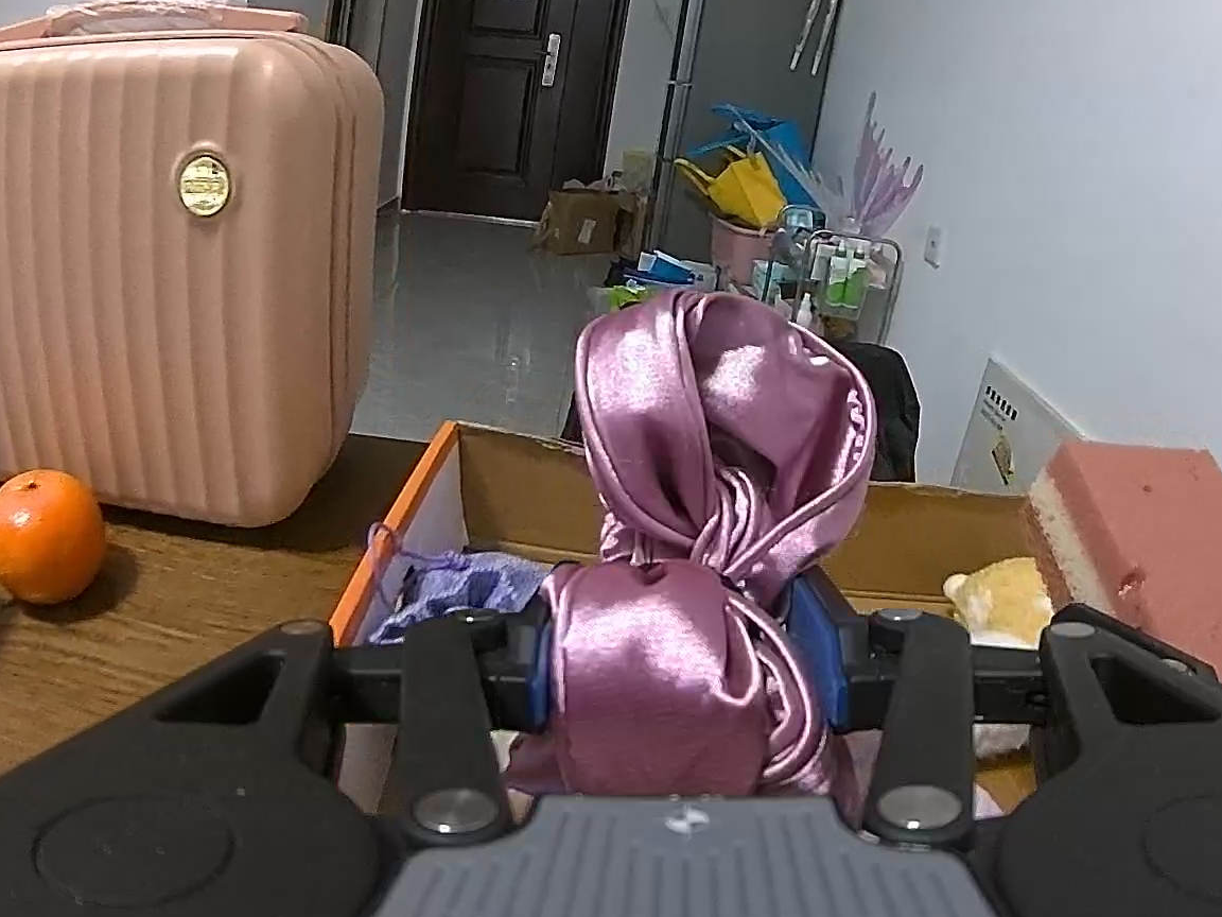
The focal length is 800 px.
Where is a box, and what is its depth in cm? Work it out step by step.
Position in the image: (579, 222)
Opposite edges: (540, 221), (617, 221)
Size in pixels = 617 − 540 = 77 px
Actual size ≈ 40.4 cm
Depth = focal length × actual size / size in pixels = 800 × 40.4 / 77 = 419.7 cm
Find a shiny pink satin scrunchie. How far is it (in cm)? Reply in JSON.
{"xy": [727, 428], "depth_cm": 15.5}
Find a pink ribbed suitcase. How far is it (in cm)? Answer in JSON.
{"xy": [120, 237], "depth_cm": 27.1}
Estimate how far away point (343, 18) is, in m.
3.030
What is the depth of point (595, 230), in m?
4.041
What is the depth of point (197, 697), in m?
0.074
